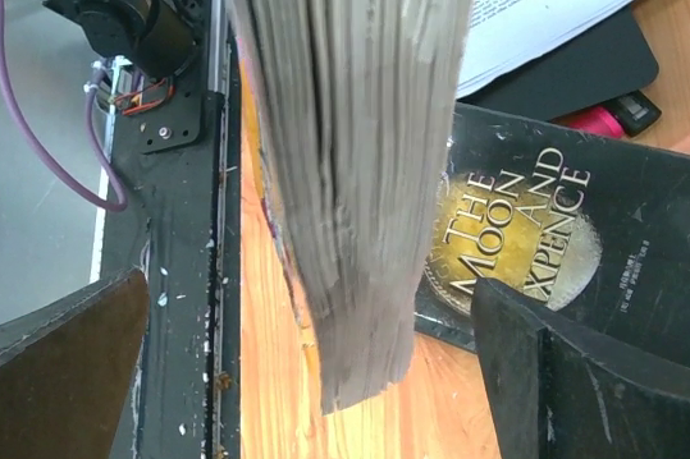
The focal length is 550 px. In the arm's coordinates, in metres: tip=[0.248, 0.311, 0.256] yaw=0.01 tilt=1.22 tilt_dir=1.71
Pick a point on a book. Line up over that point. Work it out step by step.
Book: pixel (618, 228)
Where the gripper would land: (445, 355)
Offset right in the image ≈ 0.110 m
Offset up in the image ≈ 0.066 m
Image right, in the arm's axes = (cos(yaw), sin(yaw)) = (cos(0.01), sin(0.01)) = (1.000, 0.010)
Image up, in the arm's axes = (-sin(yaw), cos(yaw)) = (-0.010, 1.000)
Move = offset right × image right + offset up × image up = 0.110 × (1.000, 0.010) + 0.066 × (-0.010, 1.000) = (0.109, 0.067) m
Goal = tip + move = (0.248, 0.311) + (0.109, 0.067) = (0.357, 0.378) m
Length of the move = √(0.109² + 0.067²) = 0.128 m
Lined up before moving (within 0.02 m)? 0.128 ≥ 0.02, so no
